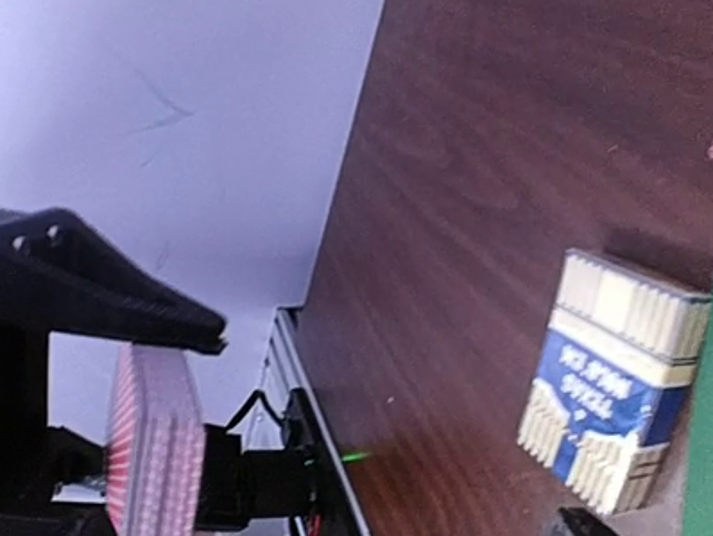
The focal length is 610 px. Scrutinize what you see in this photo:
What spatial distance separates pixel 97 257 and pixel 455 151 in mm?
243

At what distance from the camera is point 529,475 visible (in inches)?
11.14

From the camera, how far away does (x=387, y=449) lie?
16.71 inches

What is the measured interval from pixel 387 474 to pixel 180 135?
0.36 metres

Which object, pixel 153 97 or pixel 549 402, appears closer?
pixel 549 402

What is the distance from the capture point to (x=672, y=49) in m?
0.21

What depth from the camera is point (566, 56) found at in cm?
27.6

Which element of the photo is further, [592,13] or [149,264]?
[149,264]

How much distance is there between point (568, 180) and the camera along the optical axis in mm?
274

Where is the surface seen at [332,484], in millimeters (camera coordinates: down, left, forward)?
(181, 19, 488)

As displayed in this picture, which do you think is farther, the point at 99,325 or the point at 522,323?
the point at 522,323

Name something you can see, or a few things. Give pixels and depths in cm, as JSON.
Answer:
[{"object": "deck", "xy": [153, 484], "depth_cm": 12.6}]

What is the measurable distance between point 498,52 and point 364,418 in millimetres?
283

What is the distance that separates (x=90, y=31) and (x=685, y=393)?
0.52 metres

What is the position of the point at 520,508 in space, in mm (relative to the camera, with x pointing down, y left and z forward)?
(121, -83, 285)

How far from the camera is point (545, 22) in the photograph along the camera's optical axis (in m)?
0.29

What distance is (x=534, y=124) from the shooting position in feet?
0.98

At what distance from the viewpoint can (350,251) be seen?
0.51 meters
